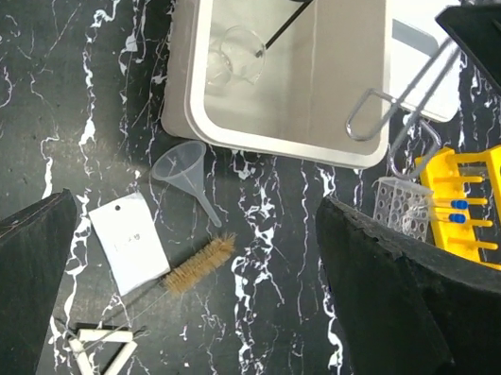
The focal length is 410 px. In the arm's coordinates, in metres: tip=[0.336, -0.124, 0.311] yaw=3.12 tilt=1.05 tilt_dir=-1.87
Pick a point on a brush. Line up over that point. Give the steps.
Brush: pixel (213, 256)
Where the gripper would land: (72, 197)
Offset right in the image ≈ 0.150 m
Offset up in the image ≈ -0.065 m
Image right, in the arm's axes = (cos(yaw), sin(yaw)) = (cos(3.12), sin(3.12)) = (-1.000, 0.022)
Image up, in the arm's axes = (-sin(yaw), cos(yaw)) = (-0.022, -1.000)
Move = offset right · image right + offset up · image up = 0.150 · (-1.000, 0.022) + (-0.065) · (-0.022, -1.000) = (-0.149, 0.068) m
Goal = tip + move = (0.336, -0.124) + (-0.149, 0.068) = (0.187, -0.056) m
Distance to move = √((-0.149)² + 0.068²) = 0.164 m
Lined up before moving (within 0.02 m)? 0.164 ≥ 0.02, so no
